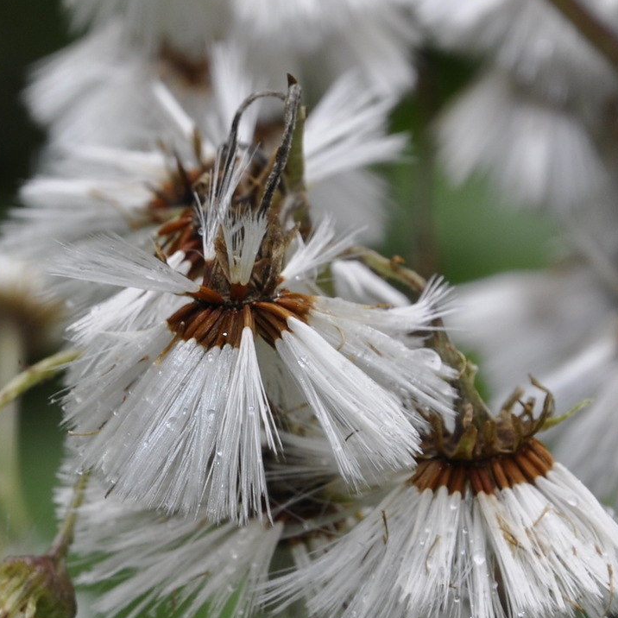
How wide does the hand have to open to take the drooping flower head at (242, 353)?
=> Maybe 2.4 centimeters.
What's the z-distance of the wilted flower head at (479, 543) from the camera?
=> That's 9.9 centimeters.
Depth reading at the drooping flower head at (242, 353)?
=> Close to 9.5 centimeters.
Looking at this photo, what's the depth of the brown flower center at (483, 470)?
=> It's about 10.1 centimeters away.
